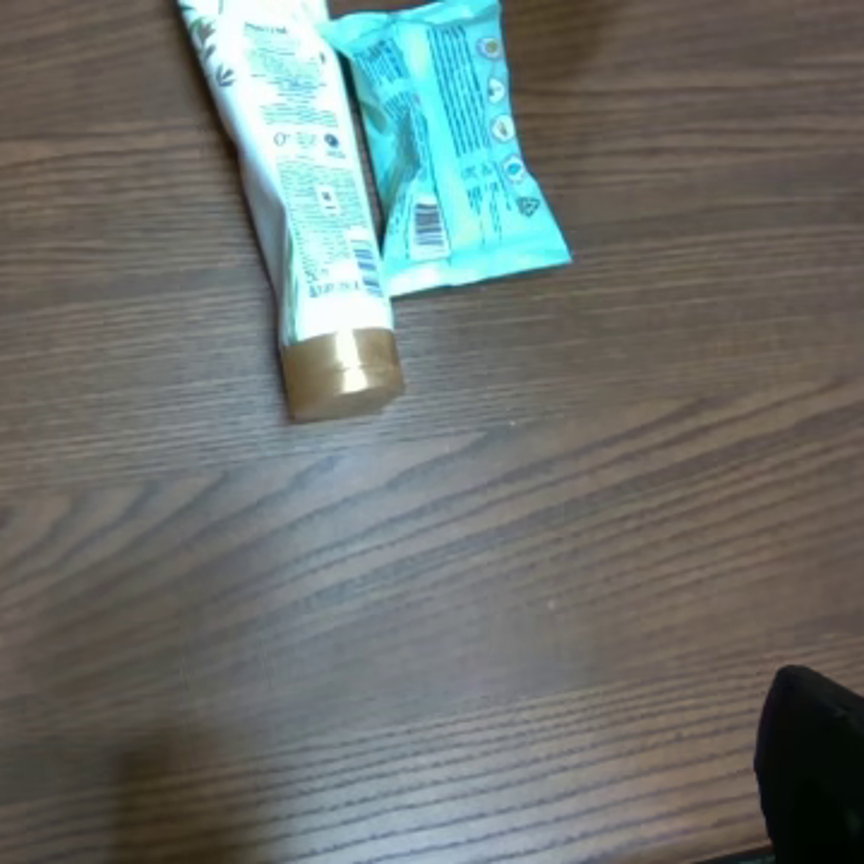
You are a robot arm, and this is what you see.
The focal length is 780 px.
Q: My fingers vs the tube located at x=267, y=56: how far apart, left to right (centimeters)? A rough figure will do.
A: 3 centimeters left.
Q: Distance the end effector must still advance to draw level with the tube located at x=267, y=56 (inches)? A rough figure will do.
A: 12 inches.
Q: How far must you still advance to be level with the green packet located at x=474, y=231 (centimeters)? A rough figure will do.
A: 27 centimeters in the pointing direction.
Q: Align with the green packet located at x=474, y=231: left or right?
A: Confirmed: right.
